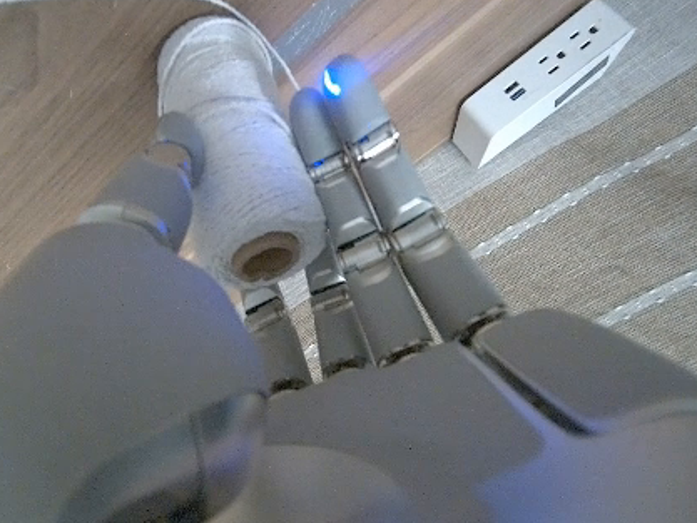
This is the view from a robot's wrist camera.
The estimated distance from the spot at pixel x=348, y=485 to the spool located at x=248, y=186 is 8 centimeters.
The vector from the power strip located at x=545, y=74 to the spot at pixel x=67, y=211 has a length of 40 centimeters.
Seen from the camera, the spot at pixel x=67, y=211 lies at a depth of 17 centimeters.
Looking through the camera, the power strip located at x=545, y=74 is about 38 centimeters away.
